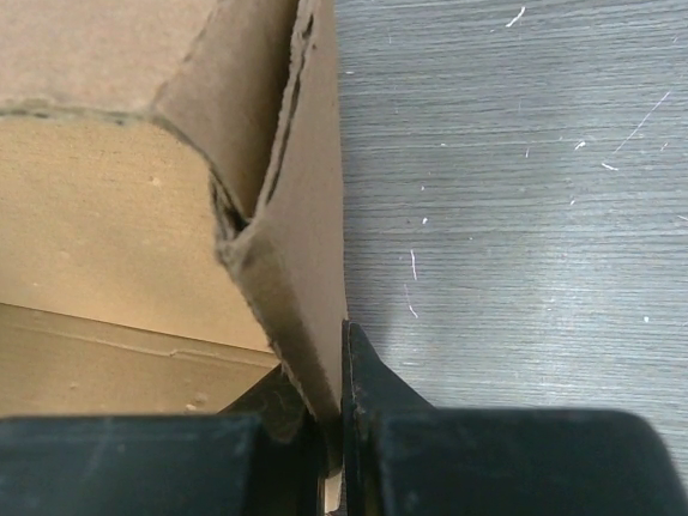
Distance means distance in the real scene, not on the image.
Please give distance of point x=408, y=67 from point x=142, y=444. 10.0 in
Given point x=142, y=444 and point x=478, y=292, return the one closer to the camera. Point x=142, y=444
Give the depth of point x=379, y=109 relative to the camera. 10.2 in
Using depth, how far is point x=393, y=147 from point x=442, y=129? 1.1 in
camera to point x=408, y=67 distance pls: 10.0 in
